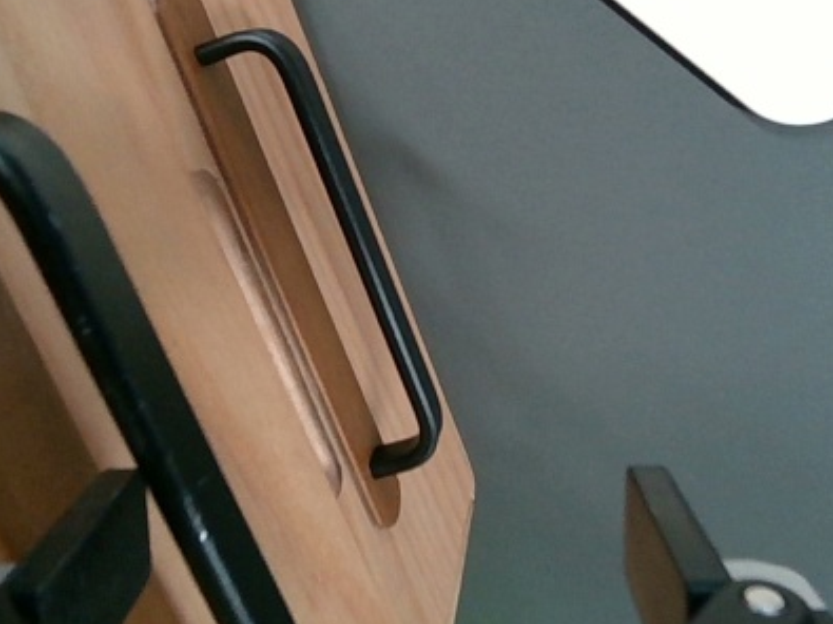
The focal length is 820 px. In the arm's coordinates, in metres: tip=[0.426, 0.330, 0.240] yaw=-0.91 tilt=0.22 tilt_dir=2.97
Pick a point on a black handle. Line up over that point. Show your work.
Black handle: at (408, 454)
Where the gripper would land: (497, 168)
Gap right in the picture ~ -0.021 m
Gap up in the picture ~ -0.077 m
Picture right, in the arm's axes = (cos(yaw), sin(yaw)) = (cos(-0.91), sin(-0.91)) = (0.614, -0.790)
Picture up, in the arm's axes = (-sin(yaw), cos(yaw)) = (0.790, 0.614)
Move = gap right * picture right + gap up * picture up = -0.021 * (0.614, -0.790) + (-0.077) * (0.790, 0.614) = (-0.074, -0.031) m
Target = tip + move = (0.426, 0.330) + (-0.074, -0.031) = (0.352, 0.299) m
Length of the move = sqrt((-0.074)**2 + (-0.031)**2) = 0.080 m
Lined up before the move (within 0.02 m)? 0.080 >= 0.02, so no
